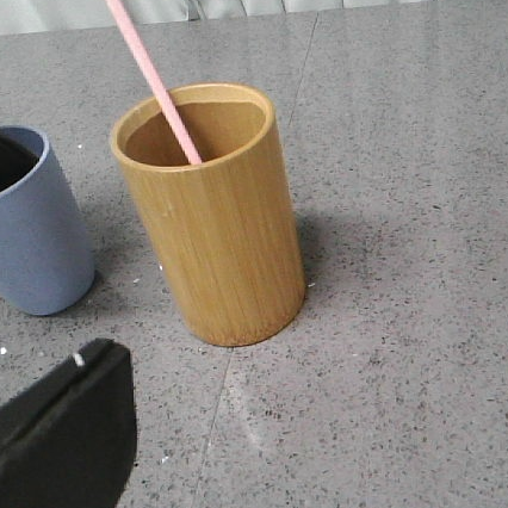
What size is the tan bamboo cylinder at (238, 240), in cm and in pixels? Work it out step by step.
True size: about 14.9 cm
Edge pixels: (176, 88), (277, 332)
Size in the image = sqrt((277 - 176)^2 + (332 - 88)^2) = 264 px
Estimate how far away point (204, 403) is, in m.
0.321
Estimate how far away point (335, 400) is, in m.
0.312
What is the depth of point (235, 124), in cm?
32.7
